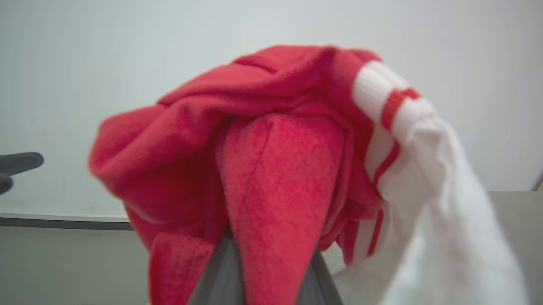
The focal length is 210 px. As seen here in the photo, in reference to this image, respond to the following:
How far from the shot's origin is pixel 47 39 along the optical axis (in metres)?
0.509

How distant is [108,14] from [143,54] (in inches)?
4.67

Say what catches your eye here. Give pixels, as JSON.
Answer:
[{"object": "clothing", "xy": [275, 169]}]

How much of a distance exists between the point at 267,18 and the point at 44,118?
2.350 feet

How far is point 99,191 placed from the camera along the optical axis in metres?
0.703

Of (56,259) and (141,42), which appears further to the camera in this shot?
(56,259)

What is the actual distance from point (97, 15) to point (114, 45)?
75mm

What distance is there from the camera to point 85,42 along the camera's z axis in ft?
1.715

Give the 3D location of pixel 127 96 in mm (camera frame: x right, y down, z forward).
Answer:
(-409, -213, 589)

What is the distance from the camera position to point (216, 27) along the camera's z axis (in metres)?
0.539

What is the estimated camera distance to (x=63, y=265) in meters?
0.630

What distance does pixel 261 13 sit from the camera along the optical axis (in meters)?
0.534

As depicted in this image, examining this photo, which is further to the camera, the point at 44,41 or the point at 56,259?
the point at 56,259

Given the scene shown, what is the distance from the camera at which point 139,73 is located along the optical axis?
0.568m

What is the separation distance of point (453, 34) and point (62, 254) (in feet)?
4.713

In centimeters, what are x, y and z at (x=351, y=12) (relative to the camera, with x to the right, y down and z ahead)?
(22.7, -43.1, 54.5)

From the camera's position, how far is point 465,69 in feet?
2.058
